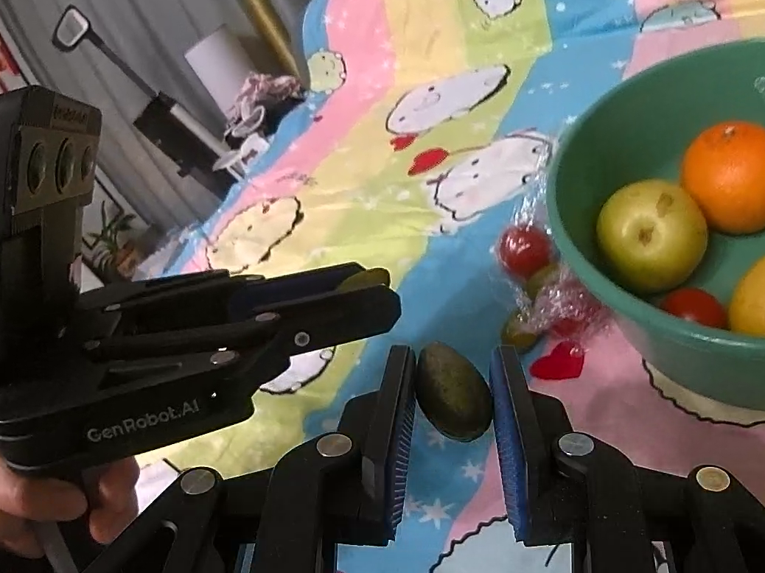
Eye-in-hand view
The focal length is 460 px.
Query: Is the list [the darker green fruit at <452, 390>, the orange at <735, 171>] already sorted by image x from smallest to largest, with x growing rightward?
Options: yes | no
Result: yes
Query: If this image were displayed mirrored, would the orange at <735, 171> show up on the right or left half?
Options: right | left
Result: left
Query: Relative to the orange at <735, 171>, does the darker green fruit at <452, 390> belong to the background or the foreground of the shot?
Options: the foreground | the background
Result: the foreground
